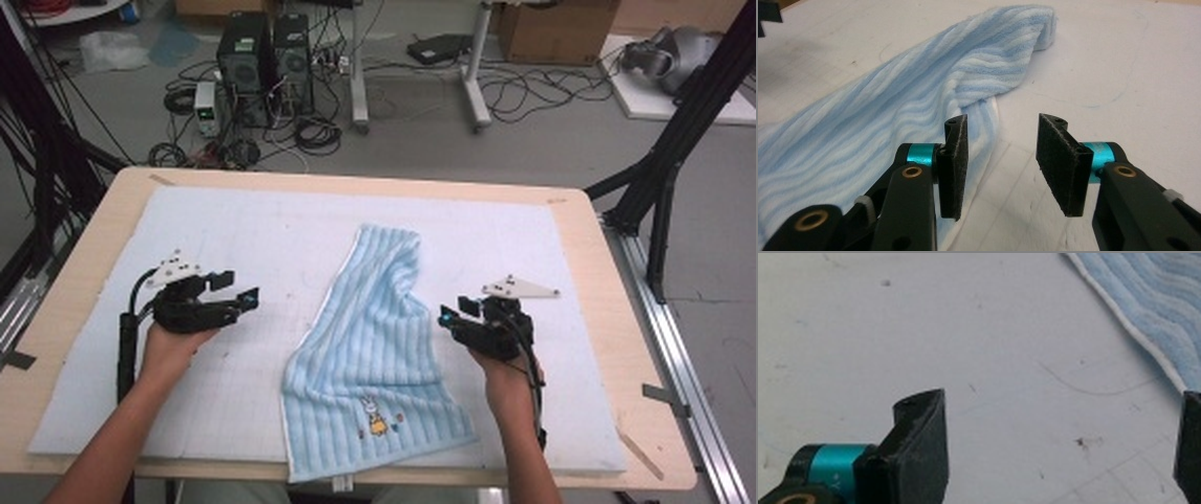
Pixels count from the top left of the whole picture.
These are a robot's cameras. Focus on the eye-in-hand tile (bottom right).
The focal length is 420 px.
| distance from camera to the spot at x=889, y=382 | 20.1 cm |
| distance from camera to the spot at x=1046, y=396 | 20.5 cm |
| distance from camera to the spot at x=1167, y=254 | 31.8 cm |
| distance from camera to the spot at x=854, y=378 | 20.1 cm |
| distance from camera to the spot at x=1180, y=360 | 23.4 cm |
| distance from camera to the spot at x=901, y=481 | 7.0 cm |
